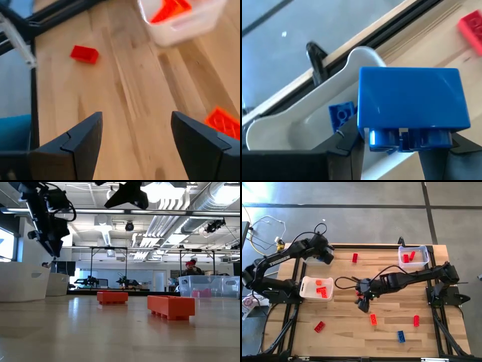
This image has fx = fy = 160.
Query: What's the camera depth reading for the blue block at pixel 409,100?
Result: about 6.0cm
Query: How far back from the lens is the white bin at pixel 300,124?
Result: about 28.6cm
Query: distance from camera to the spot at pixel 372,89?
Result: about 6.3cm
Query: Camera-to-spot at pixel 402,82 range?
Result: about 6.3cm
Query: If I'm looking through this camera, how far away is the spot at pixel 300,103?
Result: about 23.9cm
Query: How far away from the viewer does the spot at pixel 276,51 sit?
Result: about 146.9cm
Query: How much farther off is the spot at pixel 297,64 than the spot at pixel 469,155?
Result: about 134.0cm
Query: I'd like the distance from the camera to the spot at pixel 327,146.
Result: about 6.2cm
